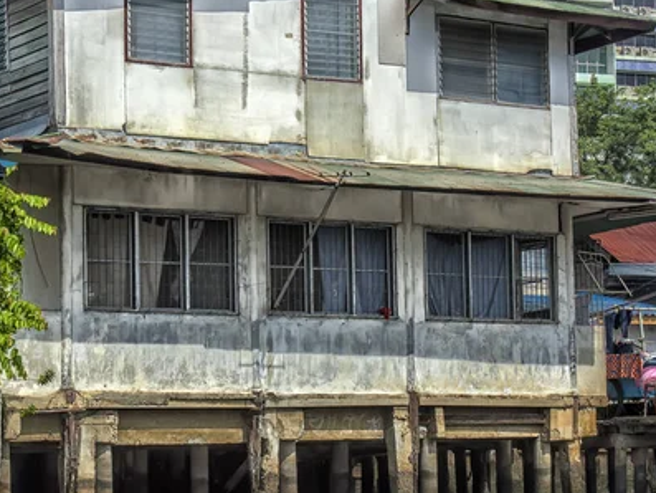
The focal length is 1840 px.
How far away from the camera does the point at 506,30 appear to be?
25817 millimetres

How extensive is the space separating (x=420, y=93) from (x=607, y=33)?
145 inches

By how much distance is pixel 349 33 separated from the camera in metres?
24.4

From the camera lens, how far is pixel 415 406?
24.0 metres

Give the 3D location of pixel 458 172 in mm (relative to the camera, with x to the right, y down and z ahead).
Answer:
(1753, -988, 24793)

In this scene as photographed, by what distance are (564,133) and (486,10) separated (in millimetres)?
2368

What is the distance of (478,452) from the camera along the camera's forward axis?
2946 centimetres

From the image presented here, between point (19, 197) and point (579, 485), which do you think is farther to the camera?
point (579, 485)

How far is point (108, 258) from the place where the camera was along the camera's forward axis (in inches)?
867

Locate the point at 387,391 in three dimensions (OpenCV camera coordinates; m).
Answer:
(0.77, 1.87, 23.84)

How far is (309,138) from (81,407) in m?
4.89

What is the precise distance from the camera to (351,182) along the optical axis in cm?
2192

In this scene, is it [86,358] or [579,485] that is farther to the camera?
[579,485]

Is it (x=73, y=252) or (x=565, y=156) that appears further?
(x=565, y=156)

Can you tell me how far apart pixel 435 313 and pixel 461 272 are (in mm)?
761

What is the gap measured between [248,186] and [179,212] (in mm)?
1036

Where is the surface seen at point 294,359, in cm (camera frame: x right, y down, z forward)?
(-41, 142, 2312)

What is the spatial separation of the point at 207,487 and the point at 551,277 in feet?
18.7

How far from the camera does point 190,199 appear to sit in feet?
74.2

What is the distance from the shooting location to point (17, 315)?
66.5 ft

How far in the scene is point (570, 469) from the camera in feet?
84.8
